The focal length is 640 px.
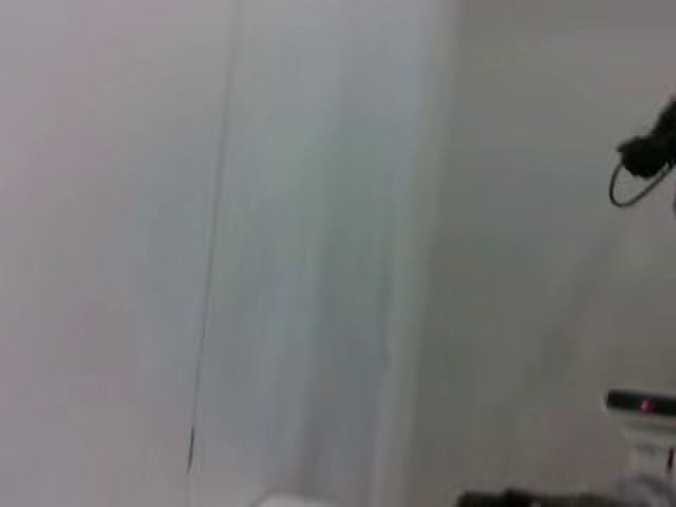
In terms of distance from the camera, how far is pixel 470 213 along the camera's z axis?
148.6cm

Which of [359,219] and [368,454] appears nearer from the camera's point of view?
[359,219]

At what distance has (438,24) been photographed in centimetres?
126.5

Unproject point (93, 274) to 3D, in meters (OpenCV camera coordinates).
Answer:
(-0.189, 0.014, 0.515)

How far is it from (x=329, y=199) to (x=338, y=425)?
0.404 metres

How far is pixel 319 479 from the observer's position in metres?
1.043

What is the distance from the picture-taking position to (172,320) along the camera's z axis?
2.039 feet

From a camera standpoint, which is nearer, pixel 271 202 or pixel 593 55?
pixel 271 202

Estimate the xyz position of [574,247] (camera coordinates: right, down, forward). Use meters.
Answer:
(0.539, -0.019, 1.440)

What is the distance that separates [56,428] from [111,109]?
9.94 inches

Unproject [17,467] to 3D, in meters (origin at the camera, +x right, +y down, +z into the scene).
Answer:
(-0.230, 0.155, 0.477)

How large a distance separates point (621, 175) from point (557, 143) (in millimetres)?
153

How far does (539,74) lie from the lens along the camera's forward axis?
141.5cm

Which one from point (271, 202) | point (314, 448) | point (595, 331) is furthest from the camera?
point (595, 331)

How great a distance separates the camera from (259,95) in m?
0.703

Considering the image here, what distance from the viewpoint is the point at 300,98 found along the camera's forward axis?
78.8 centimetres

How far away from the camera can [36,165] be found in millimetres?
450

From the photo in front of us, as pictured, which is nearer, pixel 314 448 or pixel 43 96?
pixel 43 96

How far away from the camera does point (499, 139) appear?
1453mm

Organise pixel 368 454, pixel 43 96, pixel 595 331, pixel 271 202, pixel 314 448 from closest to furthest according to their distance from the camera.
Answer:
pixel 43 96 < pixel 271 202 < pixel 314 448 < pixel 368 454 < pixel 595 331

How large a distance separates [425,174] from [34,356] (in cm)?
99.3

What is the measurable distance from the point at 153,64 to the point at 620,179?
1.155 metres

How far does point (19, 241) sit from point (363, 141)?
0.636 metres
